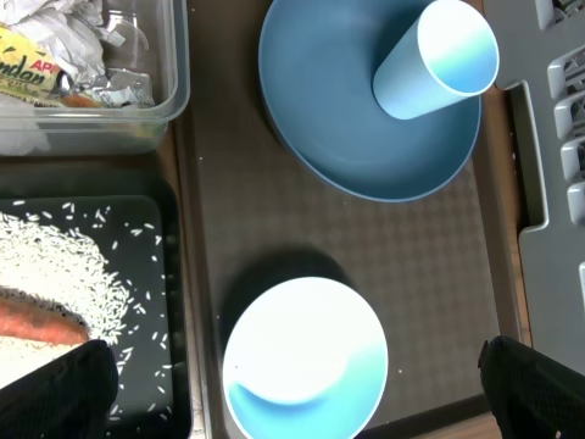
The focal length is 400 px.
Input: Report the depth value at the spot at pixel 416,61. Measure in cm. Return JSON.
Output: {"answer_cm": 28.9}
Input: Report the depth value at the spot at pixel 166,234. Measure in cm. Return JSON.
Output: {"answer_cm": 29.1}
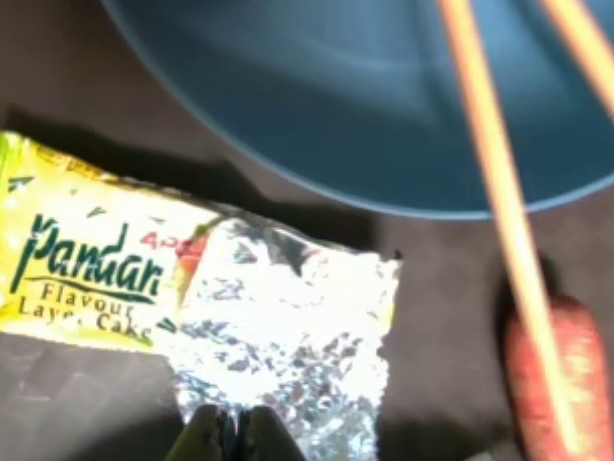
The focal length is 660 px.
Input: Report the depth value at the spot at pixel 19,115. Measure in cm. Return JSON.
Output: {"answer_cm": 18.1}
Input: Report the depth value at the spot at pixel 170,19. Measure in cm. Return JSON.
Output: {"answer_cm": 16.8}
